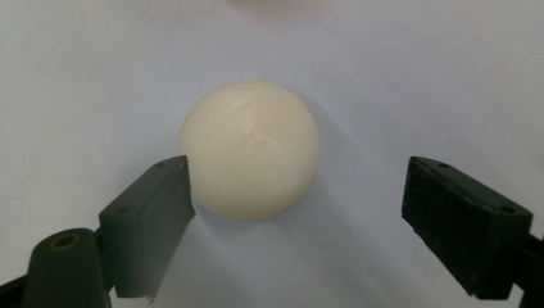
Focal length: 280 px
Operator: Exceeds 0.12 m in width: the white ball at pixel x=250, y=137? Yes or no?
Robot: no
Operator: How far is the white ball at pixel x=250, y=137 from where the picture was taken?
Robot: It's roughly 123 mm from the lens.
